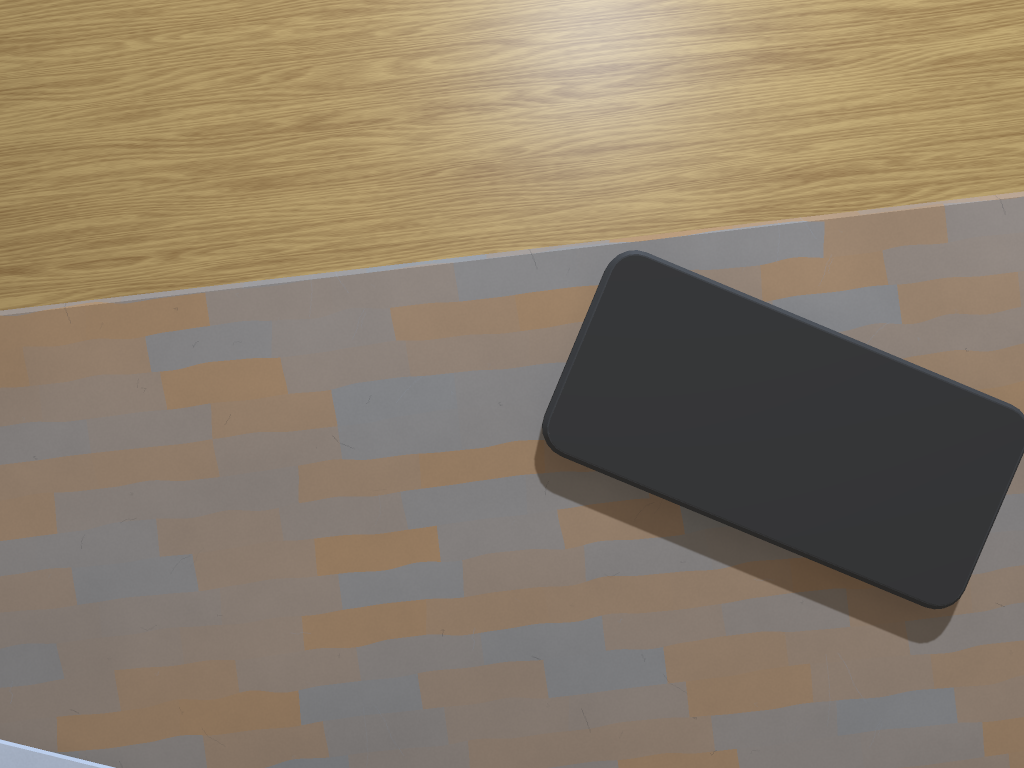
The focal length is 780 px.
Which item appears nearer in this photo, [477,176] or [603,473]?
[603,473]

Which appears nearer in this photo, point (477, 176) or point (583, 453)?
point (583, 453)

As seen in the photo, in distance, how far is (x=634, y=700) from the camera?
271 millimetres

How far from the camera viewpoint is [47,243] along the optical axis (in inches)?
42.45

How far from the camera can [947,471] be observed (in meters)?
0.261

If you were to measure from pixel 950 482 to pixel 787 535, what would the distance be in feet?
0.188

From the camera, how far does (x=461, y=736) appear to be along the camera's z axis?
27.1 cm

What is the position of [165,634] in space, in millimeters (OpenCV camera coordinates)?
(-120, 87, 271)

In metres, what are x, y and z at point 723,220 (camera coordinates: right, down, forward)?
(0.292, -0.226, 1.077)

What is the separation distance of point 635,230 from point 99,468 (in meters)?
0.899

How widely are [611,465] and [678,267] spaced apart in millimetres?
70

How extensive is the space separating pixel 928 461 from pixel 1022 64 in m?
1.092

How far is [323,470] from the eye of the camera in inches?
10.62

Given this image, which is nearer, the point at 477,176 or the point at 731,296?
the point at 731,296

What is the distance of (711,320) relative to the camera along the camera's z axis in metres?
0.260

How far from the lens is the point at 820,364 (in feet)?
0.855

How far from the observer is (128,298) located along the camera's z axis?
10.61 inches

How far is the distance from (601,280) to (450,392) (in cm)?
6.4

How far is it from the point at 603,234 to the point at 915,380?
0.842 metres

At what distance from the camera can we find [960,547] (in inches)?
10.31

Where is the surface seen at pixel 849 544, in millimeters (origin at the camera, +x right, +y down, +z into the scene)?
(113, 54, 262)
